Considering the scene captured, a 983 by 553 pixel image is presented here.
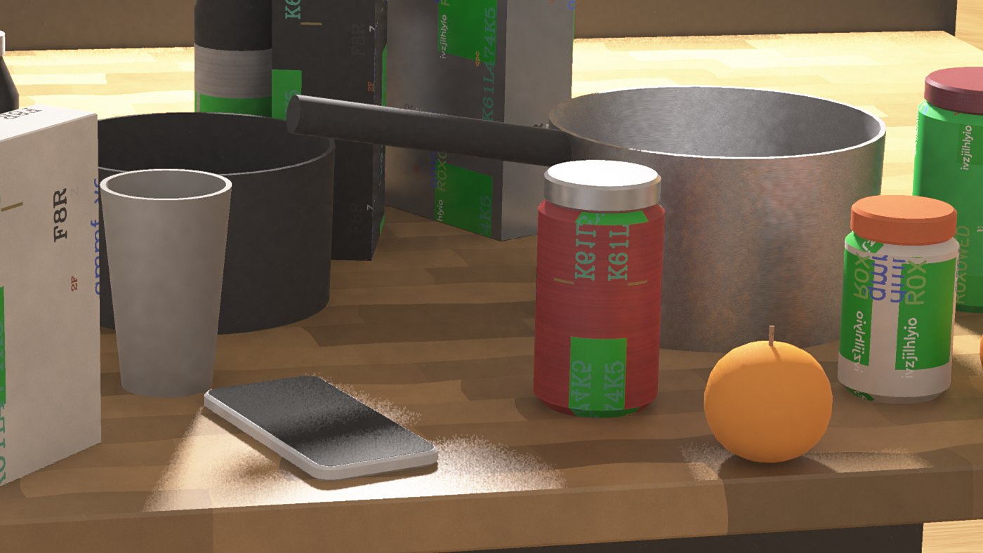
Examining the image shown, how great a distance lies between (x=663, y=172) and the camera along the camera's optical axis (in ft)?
5.661

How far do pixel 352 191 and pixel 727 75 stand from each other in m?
0.675

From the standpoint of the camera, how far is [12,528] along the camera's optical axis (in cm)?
145.5

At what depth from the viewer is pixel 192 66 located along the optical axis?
2501 millimetres

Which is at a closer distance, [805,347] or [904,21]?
[805,347]

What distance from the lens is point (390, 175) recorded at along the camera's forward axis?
2.055 m

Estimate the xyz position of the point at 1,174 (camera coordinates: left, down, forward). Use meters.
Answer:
(0.234, -0.049, 1.462)

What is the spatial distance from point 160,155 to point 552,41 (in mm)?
268

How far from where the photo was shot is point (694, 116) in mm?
1910

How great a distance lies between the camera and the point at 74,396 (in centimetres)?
154.0

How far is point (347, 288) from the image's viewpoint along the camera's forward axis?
1863 millimetres

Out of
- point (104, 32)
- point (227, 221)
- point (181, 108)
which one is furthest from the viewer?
point (104, 32)

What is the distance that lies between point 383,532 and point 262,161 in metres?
0.445

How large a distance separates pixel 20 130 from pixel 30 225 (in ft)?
0.154

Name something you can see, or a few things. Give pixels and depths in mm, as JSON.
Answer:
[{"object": "phone", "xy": [320, 428], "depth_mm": 1573}, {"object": "jar", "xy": [899, 299], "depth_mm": 1642}]

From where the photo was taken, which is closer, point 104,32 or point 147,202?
point 147,202

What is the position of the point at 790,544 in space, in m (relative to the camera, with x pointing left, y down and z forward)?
(-0.277, 0.248, 2.833)

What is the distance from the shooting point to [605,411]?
1.621 metres
